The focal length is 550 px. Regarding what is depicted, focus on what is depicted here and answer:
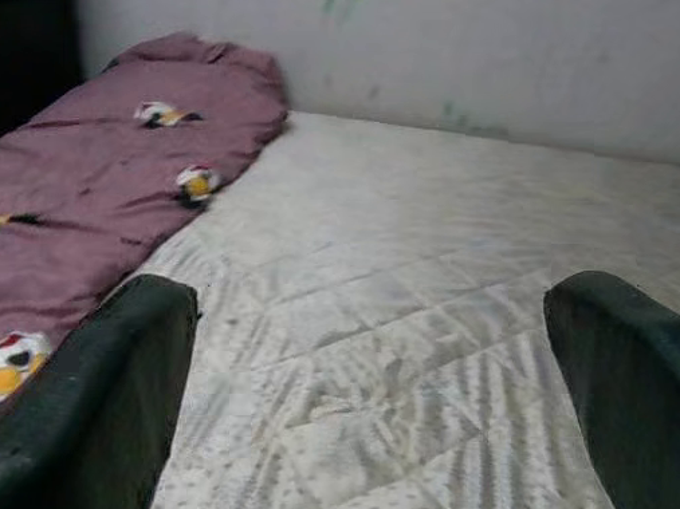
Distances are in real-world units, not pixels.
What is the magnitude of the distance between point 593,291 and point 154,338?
2.76 inches

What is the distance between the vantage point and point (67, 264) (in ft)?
2.19

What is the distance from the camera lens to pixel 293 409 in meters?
0.54

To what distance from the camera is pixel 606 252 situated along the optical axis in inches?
33.44

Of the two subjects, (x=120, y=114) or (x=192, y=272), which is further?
(x=120, y=114)

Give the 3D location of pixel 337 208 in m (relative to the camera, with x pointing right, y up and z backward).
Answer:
(-0.005, 0.076, -0.904)

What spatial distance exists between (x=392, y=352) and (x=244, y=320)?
0.583ft

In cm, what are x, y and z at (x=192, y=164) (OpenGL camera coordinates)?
(-25.0, 15.3, -92.7)

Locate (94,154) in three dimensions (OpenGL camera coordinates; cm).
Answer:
(-42.7, 17.4, -95.0)

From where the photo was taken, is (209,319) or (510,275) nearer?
(209,319)

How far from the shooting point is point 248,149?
3.408 feet

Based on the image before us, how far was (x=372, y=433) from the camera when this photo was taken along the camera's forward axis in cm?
52.2

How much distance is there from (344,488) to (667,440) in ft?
1.44

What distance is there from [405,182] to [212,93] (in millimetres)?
470

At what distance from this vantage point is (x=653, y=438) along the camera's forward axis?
73 mm

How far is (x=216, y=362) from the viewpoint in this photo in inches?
23.12

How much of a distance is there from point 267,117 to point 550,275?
2.119 feet

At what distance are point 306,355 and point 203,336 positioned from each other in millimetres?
120

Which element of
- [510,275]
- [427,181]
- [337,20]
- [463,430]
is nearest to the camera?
[463,430]

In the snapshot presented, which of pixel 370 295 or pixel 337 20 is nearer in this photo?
pixel 370 295

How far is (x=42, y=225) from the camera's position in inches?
29.73

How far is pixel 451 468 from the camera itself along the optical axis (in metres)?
0.49

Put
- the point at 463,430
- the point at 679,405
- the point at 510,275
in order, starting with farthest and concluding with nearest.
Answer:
the point at 510,275
the point at 463,430
the point at 679,405
